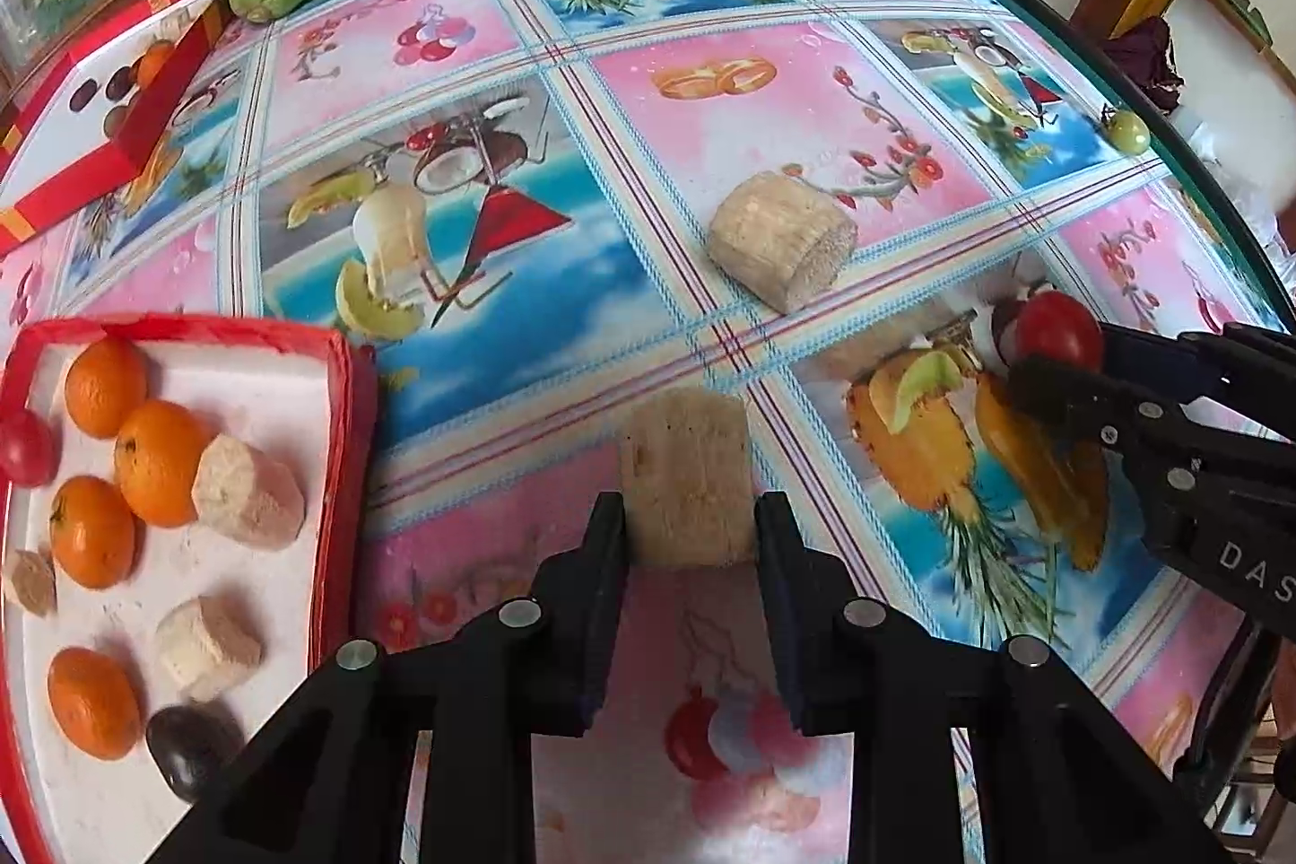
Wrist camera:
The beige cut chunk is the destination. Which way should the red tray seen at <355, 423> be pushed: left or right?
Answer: Right.
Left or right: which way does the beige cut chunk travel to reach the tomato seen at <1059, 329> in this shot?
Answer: Right.
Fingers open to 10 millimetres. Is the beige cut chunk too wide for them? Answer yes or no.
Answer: Yes.
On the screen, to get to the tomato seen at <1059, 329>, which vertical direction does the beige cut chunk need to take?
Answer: Up.
